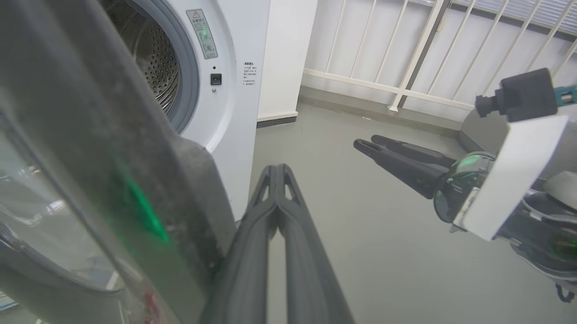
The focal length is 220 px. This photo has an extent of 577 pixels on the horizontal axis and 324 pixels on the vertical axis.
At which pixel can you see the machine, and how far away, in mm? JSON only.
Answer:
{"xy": [235, 54], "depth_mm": 416}

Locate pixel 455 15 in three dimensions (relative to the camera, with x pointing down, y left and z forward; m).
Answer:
(-0.949, -1.157, 1.447)

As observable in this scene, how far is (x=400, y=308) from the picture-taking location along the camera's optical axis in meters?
0.588

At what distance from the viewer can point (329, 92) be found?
6.438ft

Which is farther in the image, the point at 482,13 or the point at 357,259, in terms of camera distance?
the point at 482,13

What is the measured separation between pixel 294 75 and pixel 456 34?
1235 millimetres

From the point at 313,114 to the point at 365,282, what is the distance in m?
1.182

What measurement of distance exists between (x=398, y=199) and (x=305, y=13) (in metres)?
1.015

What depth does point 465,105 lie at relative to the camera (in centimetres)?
169.3

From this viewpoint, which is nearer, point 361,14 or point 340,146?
point 340,146

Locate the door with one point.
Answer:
[90, 135]

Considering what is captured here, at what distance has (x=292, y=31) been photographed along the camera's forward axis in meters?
1.124

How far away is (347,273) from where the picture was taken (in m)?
0.651

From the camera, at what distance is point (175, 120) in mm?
430

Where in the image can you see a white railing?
(415, 55)

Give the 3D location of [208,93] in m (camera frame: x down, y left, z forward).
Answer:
(-0.122, 0.156, 0.444)

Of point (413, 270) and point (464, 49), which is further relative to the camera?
point (464, 49)

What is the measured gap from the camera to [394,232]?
81.2cm

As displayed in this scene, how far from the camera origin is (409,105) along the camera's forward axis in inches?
73.01

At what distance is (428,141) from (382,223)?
1.073 m
